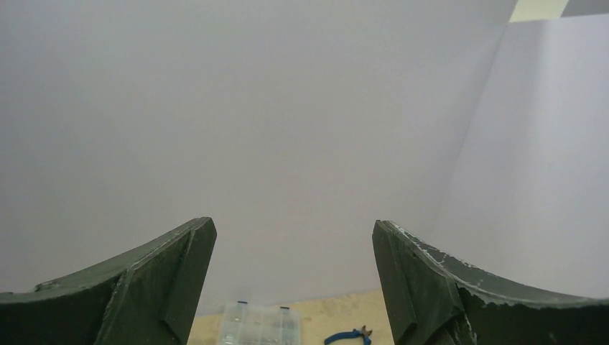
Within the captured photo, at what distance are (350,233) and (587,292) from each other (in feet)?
1.824

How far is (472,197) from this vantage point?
934 millimetres

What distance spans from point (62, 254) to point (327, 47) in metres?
0.717

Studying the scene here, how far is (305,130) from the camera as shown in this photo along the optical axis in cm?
74.1

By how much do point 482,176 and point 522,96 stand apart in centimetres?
23.9

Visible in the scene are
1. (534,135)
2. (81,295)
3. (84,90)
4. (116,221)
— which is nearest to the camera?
(81,295)

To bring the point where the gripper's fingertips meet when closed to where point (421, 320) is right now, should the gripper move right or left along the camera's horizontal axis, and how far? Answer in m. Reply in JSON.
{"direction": "right", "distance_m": 0.041}

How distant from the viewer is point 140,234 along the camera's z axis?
68.4 centimetres

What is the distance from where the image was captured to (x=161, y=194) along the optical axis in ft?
2.201

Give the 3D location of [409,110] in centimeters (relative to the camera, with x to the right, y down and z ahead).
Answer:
(27.2, -17.6, 83.5)

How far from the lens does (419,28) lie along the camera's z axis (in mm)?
752

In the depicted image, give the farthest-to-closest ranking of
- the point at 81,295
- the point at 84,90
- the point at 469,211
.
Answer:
the point at 469,211, the point at 84,90, the point at 81,295

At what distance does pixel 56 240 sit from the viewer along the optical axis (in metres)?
0.623

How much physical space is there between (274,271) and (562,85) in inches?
33.72

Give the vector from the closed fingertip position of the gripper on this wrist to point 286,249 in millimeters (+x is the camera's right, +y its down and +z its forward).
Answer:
(-54, 181, 704)

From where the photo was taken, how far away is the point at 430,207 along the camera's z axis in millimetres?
1019

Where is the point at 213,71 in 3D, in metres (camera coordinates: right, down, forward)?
(-0.193, -0.208, 0.618)

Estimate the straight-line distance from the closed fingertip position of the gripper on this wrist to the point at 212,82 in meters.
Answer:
0.556

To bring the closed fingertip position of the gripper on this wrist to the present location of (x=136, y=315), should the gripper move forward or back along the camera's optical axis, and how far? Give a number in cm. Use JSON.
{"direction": "back", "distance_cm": 6.6}

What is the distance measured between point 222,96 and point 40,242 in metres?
0.468

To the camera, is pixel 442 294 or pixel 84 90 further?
pixel 84 90

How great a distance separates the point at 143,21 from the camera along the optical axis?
0.545 m

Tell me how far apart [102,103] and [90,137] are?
0.228 feet

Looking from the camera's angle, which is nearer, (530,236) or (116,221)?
(116,221)

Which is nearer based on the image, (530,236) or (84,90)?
(84,90)

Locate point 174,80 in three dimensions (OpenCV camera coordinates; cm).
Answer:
(-26.4, -18.5, 59.7)

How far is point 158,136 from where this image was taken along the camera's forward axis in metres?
0.624
